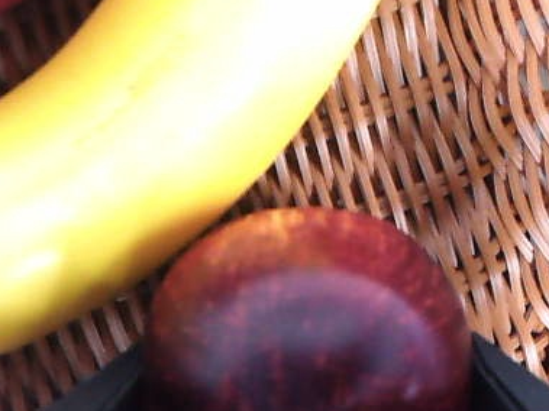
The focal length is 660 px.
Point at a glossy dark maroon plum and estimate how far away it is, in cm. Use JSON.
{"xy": [307, 337], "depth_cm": 9.0}
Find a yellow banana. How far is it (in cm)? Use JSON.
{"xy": [2, 226], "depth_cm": 10.1}
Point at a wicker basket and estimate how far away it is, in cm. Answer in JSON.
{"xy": [546, 109], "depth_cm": 13.9}
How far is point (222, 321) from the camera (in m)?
0.092
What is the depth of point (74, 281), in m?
0.109
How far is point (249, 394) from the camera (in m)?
0.089
